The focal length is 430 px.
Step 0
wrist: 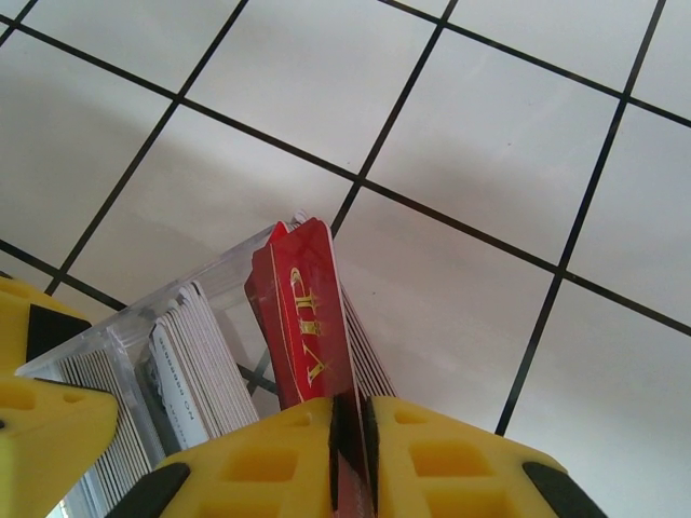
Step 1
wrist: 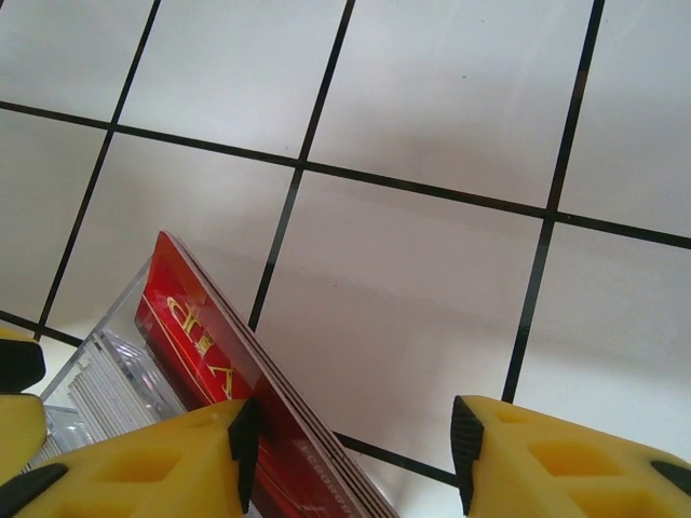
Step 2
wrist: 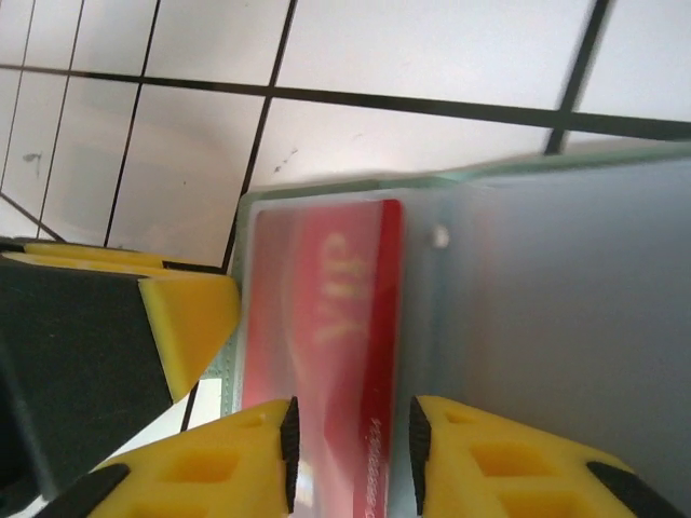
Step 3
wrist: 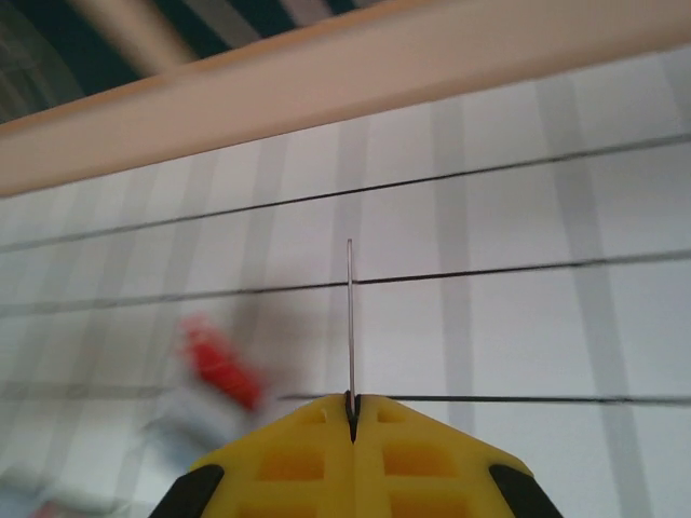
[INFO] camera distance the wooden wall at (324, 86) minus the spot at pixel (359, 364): 9.2 cm
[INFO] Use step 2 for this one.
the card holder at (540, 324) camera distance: 9.3 cm
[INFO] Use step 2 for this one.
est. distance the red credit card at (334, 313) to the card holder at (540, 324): 4.8 cm
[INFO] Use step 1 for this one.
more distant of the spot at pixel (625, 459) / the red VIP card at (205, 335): the red VIP card at (205, 335)
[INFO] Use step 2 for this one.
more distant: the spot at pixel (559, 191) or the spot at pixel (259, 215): the spot at pixel (259, 215)
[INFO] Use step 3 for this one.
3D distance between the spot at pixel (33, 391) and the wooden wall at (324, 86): 47.3 cm
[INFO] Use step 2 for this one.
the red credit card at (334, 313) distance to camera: 10.9 cm
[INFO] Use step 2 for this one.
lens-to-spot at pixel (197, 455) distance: 7.0 cm
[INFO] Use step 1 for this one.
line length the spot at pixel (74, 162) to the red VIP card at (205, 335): 16.3 cm
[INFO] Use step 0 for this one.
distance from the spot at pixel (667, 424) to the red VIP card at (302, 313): 16.8 cm
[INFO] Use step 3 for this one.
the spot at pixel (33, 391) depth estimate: 48.2 cm
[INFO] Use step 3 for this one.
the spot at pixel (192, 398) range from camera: 32.4 cm
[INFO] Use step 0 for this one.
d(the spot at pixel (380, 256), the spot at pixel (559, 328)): 8.3 cm
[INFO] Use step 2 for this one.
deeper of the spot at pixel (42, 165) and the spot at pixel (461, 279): the spot at pixel (42, 165)
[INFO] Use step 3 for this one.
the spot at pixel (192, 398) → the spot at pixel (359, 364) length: 13.3 cm
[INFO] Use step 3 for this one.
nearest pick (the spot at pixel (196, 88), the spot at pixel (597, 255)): the spot at pixel (597, 255)
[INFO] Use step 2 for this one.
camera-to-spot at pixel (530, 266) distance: 9.5 cm
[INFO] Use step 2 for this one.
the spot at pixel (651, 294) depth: 8.1 cm
